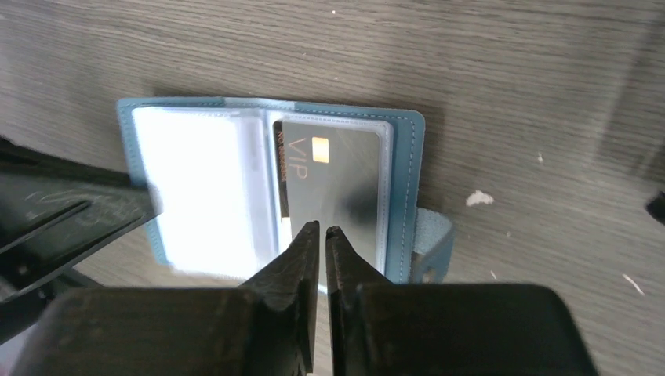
I'd like the distance from the camera to the card holder located at (407, 242). Give it in inches. Answer in a sentence. -> I'd say 6.1 inches.
Gripper needs to go left or right to reach the card holder located at (407, 242)? Tell me briefly. -> Should be right.
